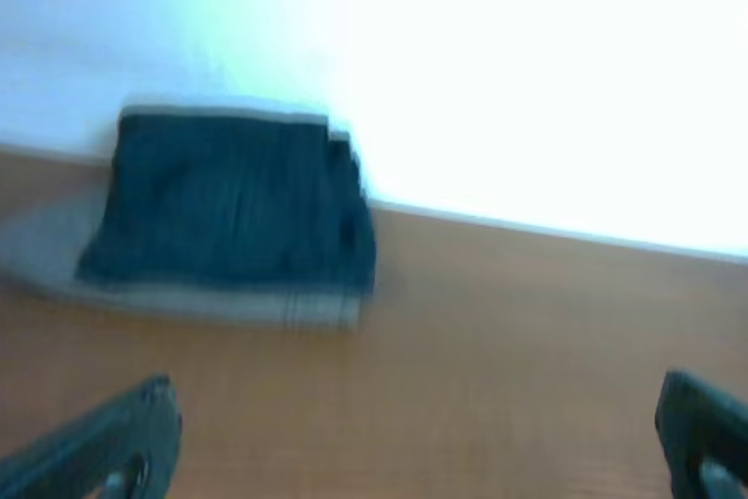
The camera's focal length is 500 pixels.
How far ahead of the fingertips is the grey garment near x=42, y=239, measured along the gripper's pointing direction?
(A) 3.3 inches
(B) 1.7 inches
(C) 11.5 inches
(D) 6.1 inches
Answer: C
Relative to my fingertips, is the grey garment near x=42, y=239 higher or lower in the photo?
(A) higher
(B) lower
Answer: A
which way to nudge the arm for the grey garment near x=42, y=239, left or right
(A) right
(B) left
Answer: B
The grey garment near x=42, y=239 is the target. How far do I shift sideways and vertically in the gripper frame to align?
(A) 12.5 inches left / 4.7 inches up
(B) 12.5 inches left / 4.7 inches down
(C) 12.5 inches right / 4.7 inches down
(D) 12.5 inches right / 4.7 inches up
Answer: B
